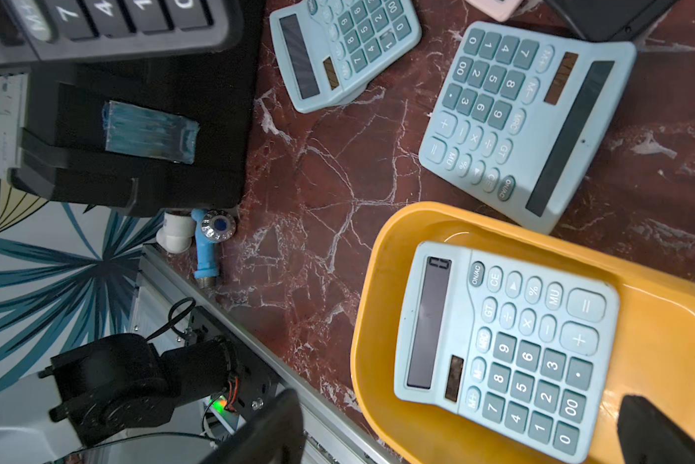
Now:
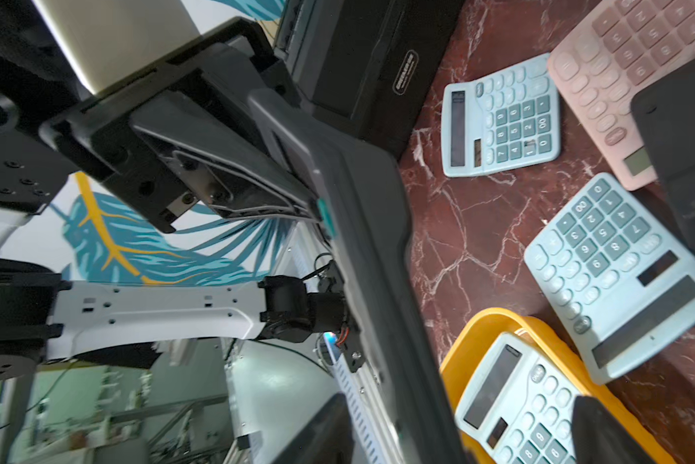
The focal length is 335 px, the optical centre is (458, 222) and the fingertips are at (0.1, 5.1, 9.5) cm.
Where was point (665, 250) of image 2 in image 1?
[562, 54]
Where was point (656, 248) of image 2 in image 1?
[552, 58]
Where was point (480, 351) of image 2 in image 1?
[400, 287]
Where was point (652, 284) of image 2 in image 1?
[561, 97]
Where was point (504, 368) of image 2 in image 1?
[435, 291]
